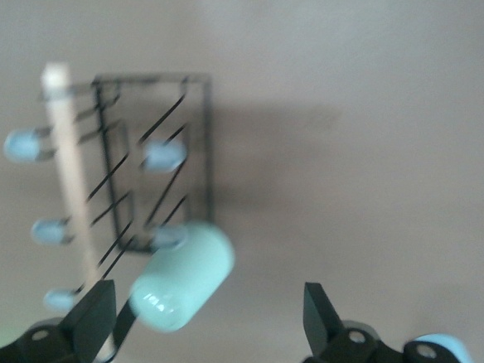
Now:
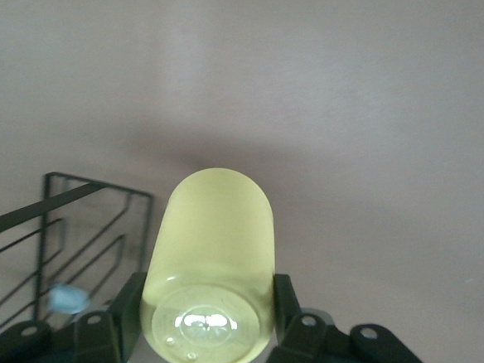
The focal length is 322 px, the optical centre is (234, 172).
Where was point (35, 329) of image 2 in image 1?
on the gripper
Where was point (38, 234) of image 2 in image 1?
[101, 141]
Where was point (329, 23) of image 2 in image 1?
out of view
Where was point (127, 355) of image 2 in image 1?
on the gripper
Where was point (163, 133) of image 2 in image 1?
[206, 1]
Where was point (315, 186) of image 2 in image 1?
[381, 23]
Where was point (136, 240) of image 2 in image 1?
[199, 129]
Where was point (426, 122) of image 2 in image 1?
out of view
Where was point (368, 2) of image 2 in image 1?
out of view
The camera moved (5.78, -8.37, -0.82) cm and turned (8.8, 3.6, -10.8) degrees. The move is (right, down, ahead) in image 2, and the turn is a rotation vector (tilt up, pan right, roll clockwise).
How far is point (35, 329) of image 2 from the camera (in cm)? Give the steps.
Match in image 1: it moves with the camera, so can't triangulate
Depth by eye ≈ 10.6 cm
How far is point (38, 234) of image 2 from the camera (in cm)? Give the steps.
Match in image 1: (101, 141)
Lens distortion: small
Corrected for the turn = (101, 141) rotated by (-8.8, -3.6, 10.8) degrees = (82, 163)
Shift in y = 163 − 234 = -71 px
Pixels from centre = 163 − 172 = -9 px
Depth = (focal length × move down − pixels from centre × move ahead) ÷ shift = (322 × (-8.37) − (-9) × (-0.82)) ÷ (-71) = (-2695.14 − 7.38) ÷ (-71) = -2702.52 ÷ (-71) = 38.1 cm
